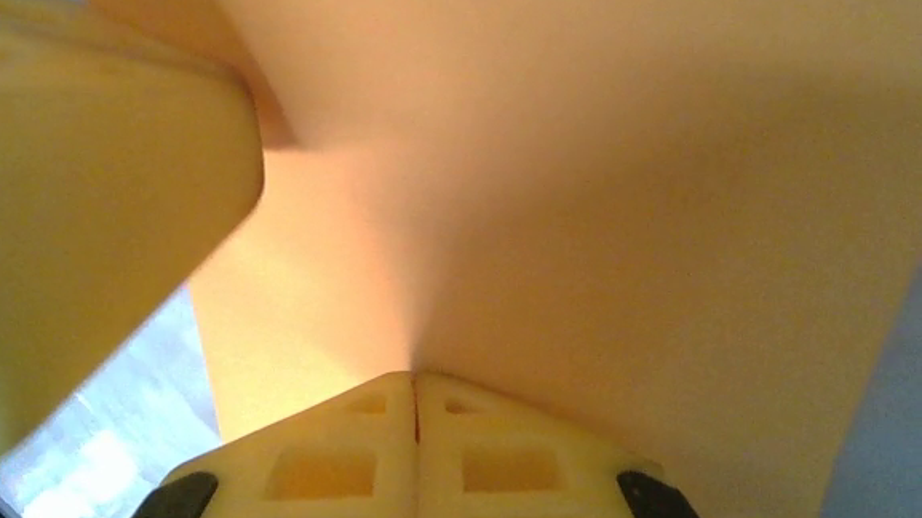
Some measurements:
the sheet at <571, 66> sideways distance from gripper: 1.5 cm to the right
Up/down (gripper camera) from the tool axis to the sheet at <571, 66>: up
the sheet at <571, 66> distance from lens: 6.2 cm
